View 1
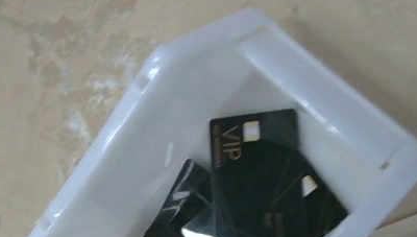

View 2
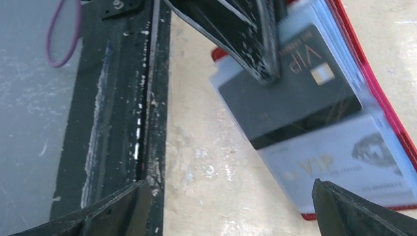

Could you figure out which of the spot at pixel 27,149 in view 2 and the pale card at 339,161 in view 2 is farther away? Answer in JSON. {"estimate": "spot at pixel 27,149 in view 2"}
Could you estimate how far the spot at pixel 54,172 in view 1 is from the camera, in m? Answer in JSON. {"estimate_m": 0.331}
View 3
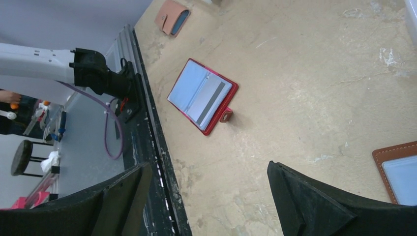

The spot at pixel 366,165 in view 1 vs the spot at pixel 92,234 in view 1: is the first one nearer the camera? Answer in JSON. {"estimate": true}
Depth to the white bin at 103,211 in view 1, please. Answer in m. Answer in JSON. {"estimate_m": 0.251}
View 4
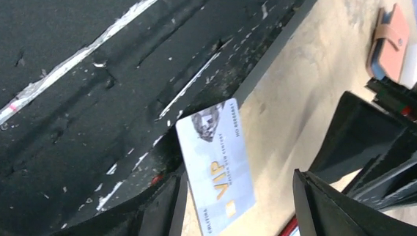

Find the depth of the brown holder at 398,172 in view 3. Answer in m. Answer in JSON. {"estimate_m": 0.199}
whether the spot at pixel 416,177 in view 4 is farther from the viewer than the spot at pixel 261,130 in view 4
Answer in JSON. {"estimate": false}
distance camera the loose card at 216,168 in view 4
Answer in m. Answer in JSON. {"estimate_m": 0.219}
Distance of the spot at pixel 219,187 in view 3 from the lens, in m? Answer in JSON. {"estimate_m": 0.334}
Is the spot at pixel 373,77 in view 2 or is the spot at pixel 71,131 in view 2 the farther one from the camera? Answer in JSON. {"estimate": "spot at pixel 71,131 in view 2"}
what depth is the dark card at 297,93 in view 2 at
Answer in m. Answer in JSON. {"estimate_m": 0.171}
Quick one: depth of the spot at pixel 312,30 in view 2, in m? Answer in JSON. {"estimate_m": 0.151}
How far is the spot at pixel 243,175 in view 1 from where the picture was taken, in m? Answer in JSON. {"estimate_m": 0.257}
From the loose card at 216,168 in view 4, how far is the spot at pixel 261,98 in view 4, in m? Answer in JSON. {"estimate_m": 0.068}
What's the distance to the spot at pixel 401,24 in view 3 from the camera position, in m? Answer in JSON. {"estimate_m": 0.237}
